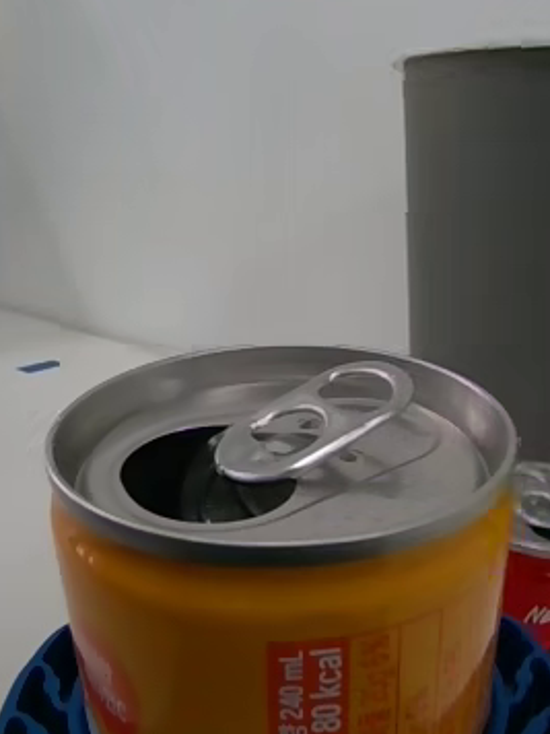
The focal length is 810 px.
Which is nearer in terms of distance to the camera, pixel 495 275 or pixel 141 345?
pixel 495 275

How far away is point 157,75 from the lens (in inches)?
26.21

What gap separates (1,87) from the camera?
2.591 feet

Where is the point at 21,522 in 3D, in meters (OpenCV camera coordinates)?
(-0.128, 0.079, 0.412)

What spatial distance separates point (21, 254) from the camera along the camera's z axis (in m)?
0.82

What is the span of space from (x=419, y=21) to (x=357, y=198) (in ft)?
0.41

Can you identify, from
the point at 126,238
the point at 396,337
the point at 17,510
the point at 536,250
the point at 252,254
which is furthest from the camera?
the point at 126,238

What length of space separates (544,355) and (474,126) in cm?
9.0

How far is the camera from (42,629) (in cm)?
32.5

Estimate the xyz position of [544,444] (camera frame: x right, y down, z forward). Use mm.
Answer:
(106, 30, 317)

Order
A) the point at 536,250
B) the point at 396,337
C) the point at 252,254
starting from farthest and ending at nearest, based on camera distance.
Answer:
the point at 252,254, the point at 396,337, the point at 536,250

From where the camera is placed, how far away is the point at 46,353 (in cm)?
71.1

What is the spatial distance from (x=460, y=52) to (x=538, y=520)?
7.10 inches

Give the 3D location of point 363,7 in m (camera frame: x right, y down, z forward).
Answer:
(0.059, -0.241, 0.532)

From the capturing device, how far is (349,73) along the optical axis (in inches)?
21.67

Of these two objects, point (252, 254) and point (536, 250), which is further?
point (252, 254)

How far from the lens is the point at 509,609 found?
0.616 feet

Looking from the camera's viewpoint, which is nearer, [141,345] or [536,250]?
[536,250]

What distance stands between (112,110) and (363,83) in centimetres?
26.2

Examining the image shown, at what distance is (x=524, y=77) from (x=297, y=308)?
1.188 feet

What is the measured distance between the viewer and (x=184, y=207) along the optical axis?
678mm

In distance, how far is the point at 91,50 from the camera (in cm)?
70.7

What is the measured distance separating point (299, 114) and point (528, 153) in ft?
1.07
